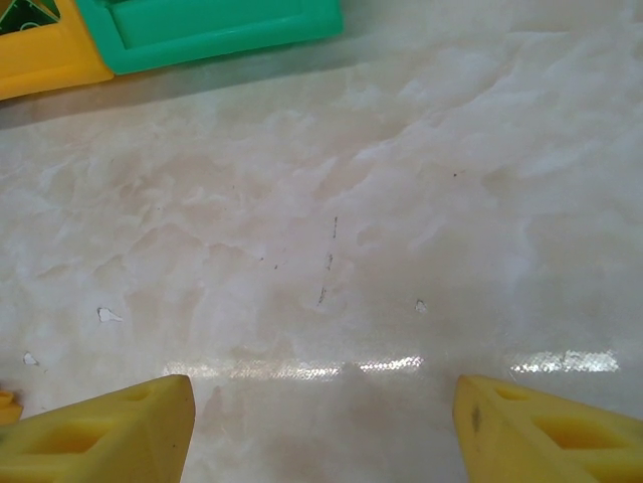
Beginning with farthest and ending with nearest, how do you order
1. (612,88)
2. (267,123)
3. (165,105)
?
(165,105) → (267,123) → (612,88)

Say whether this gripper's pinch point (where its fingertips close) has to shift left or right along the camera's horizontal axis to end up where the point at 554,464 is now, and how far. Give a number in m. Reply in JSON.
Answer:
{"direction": "right", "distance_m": 0.033}

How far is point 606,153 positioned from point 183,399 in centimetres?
16.4

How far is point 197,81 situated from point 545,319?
0.674ft

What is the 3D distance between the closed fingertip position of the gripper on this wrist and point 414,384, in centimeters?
6.4

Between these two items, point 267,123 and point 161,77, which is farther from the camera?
point 161,77

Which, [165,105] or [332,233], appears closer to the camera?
[332,233]

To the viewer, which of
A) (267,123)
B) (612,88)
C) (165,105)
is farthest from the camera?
(165,105)

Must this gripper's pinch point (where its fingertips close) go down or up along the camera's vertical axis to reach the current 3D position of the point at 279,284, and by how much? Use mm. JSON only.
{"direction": "up", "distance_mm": 19}

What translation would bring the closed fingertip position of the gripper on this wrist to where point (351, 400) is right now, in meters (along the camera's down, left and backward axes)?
(0.024, -0.011, -0.058)

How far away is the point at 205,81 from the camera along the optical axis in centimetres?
21.7

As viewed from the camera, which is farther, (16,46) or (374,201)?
(16,46)

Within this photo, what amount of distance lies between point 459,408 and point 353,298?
0.073m

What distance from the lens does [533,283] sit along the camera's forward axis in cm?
14.2

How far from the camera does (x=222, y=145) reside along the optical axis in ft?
0.662

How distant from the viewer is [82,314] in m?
0.202

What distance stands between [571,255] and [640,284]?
2.2cm

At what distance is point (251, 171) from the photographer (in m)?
0.192

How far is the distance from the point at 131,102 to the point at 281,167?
113mm

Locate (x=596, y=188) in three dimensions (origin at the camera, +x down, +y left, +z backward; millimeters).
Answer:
(-21, -101, -144)

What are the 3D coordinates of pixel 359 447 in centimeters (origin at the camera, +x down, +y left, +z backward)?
(7.5, -1.4, -14.6)

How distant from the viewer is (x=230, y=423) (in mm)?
163

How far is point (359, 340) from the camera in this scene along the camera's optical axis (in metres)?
0.156

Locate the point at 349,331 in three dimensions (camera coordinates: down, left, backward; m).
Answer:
(0.034, -0.011, -0.158)

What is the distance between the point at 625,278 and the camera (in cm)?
13.4

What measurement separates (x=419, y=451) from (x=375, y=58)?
0.554ft

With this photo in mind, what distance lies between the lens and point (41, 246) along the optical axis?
224 mm
